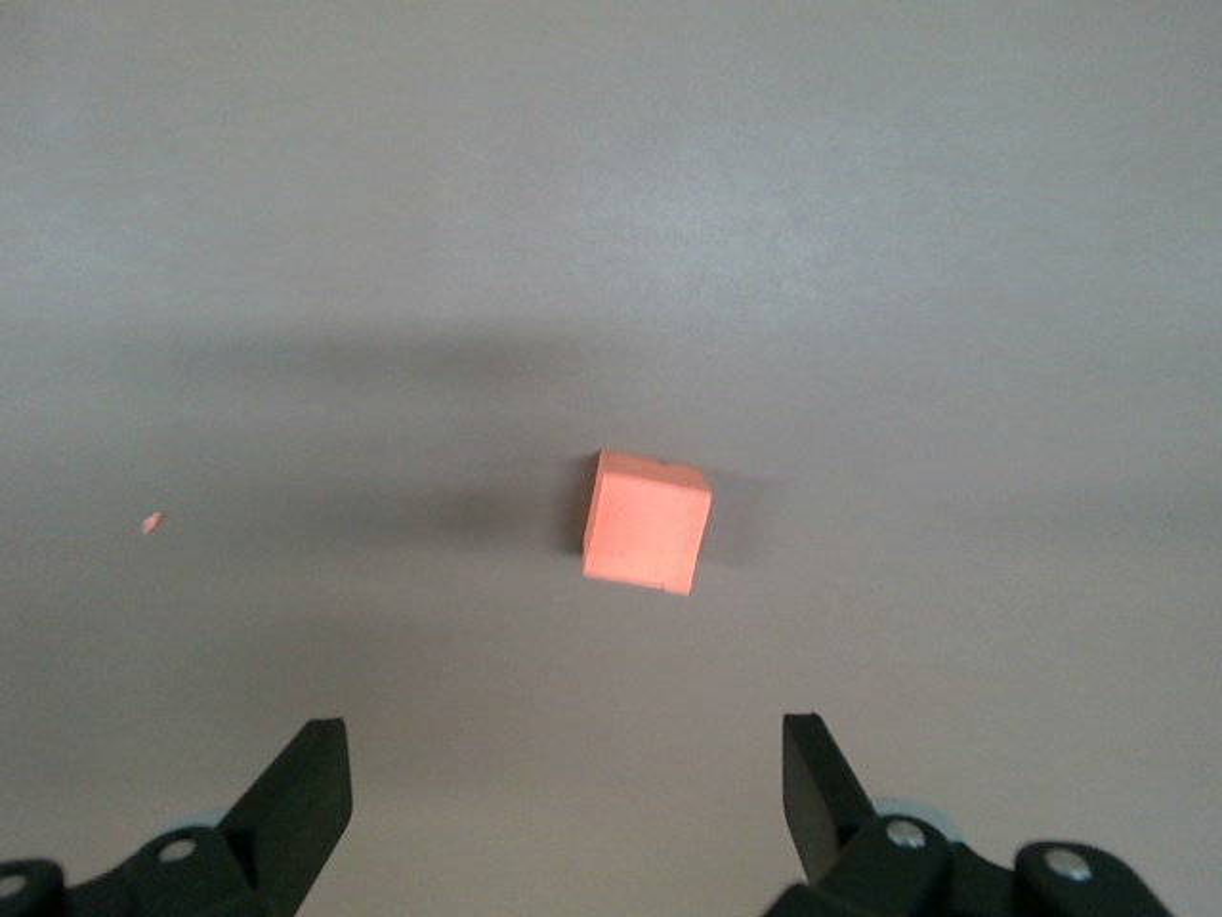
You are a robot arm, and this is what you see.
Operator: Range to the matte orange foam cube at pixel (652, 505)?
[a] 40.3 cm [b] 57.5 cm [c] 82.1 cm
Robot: a
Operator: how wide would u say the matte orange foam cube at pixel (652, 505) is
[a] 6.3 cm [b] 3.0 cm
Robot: a
